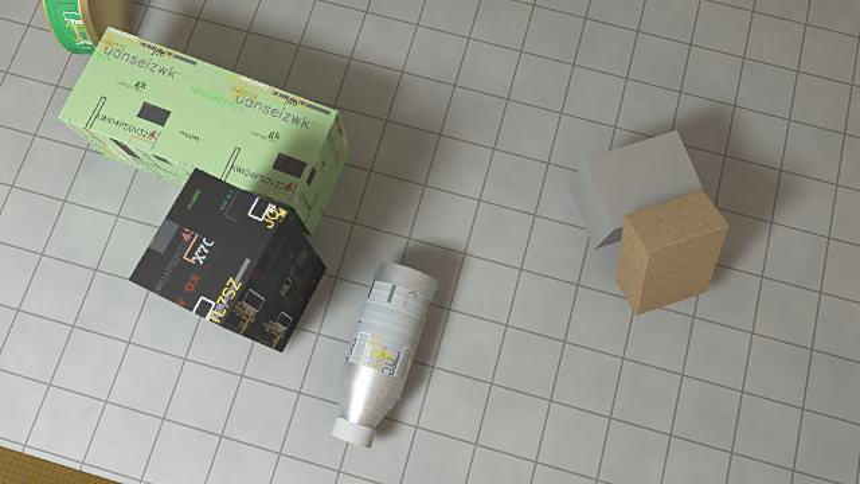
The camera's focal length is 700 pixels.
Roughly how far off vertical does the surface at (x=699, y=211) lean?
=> 65 deg
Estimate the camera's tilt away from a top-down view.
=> 14 deg
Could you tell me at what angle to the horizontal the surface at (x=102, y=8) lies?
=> 90 deg
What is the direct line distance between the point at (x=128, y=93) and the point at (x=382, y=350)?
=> 25.5 centimetres
